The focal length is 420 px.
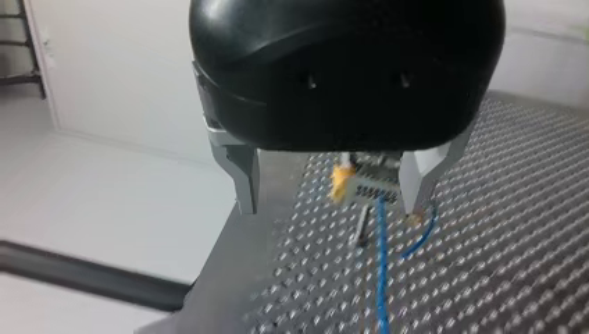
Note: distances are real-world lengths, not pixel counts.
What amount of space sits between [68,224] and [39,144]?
1.657ft

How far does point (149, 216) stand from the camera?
1.414 metres

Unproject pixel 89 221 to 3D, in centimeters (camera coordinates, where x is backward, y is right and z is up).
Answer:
(-135.7, -66.6, -14.5)

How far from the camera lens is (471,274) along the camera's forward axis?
0.405 meters

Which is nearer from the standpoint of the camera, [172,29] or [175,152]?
[172,29]

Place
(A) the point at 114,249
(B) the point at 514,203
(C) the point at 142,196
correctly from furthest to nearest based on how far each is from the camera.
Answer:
(C) the point at 142,196 → (A) the point at 114,249 → (B) the point at 514,203

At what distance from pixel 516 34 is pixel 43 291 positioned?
1480mm

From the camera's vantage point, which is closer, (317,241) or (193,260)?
(317,241)

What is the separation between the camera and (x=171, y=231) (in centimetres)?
137.4

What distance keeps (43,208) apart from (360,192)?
139.1 cm

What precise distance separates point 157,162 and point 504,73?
4.102ft

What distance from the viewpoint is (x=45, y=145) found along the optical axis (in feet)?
5.402

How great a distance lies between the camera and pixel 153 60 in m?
1.454

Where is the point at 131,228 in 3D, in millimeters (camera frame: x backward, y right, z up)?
(-1356, -533, -167)

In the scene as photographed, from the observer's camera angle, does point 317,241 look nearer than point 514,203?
Yes

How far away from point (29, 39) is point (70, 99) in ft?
1.205

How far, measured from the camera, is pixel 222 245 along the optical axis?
0.391m

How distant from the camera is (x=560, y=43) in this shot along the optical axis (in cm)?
116.9

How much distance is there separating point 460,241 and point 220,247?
24.8 cm

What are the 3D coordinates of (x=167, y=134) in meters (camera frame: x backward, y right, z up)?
(-1.627, -0.502, 0.163)

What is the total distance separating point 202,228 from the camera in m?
1.401

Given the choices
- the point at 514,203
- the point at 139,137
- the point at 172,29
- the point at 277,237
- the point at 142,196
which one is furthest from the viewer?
the point at 139,137

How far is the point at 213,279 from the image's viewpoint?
1.175 feet
